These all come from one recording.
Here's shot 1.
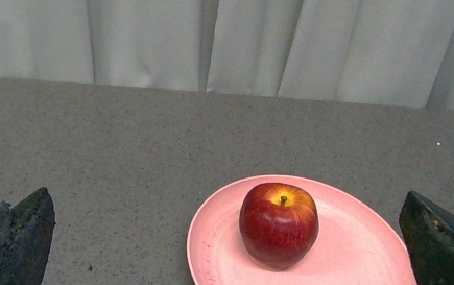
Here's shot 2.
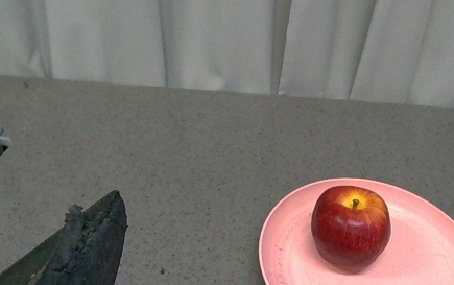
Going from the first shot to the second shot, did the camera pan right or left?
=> left
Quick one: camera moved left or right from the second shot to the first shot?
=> right
